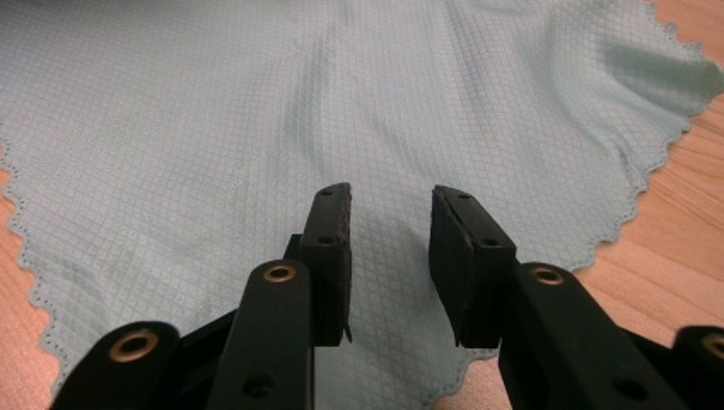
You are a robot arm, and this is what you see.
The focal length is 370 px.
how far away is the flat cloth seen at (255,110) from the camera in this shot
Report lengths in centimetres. 13.8 centimetres
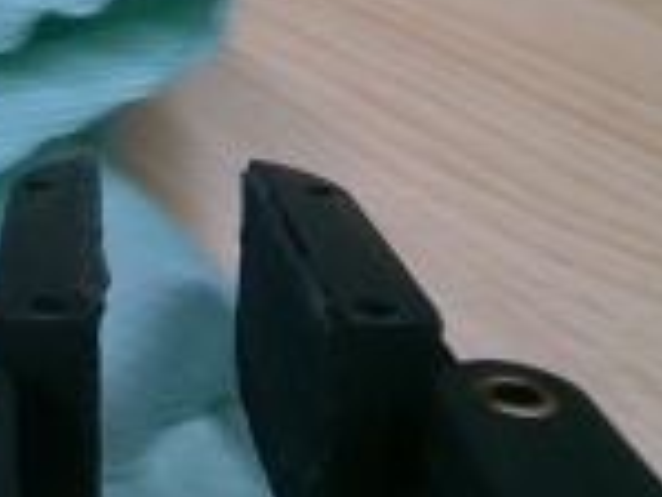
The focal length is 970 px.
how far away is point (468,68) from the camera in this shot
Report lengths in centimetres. 20.3 centimetres
